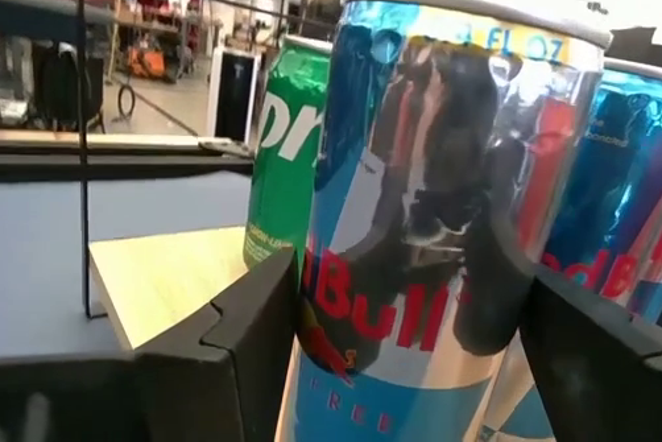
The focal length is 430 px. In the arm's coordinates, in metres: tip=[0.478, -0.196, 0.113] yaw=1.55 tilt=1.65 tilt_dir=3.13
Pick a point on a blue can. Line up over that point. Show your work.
Blue can: pixel (439, 193)
Where the gripper would land: below the image
Offset right in the image ≈ -0.005 m
Offset up in the image ≈ -0.030 m (measured parallel to the ground, though from here the point appears above the landing spot)
Image right, in the arm's axes = (cos(yaw), sin(yaw)) = (cos(1.55), sin(1.55)) = (0.021, 1.000)
Image up, in the arm's axes = (-sin(yaw), cos(yaw)) = (-1.000, 0.021)
Move = offset right * image right + offset up * image up = -0.005 * (0.021, 1.000) + (-0.030) * (-1.000, 0.021) = (0.030, -0.006) m
New position = tip + move = (0.478, -0.196) + (0.030, -0.006) = (0.508, -0.202) m
Distance to move = sqrt(0.030^2 + (-0.006)^2) = 0.031 m
Lined up already (within 0.02 m)? 0.031 >= 0.02, so no
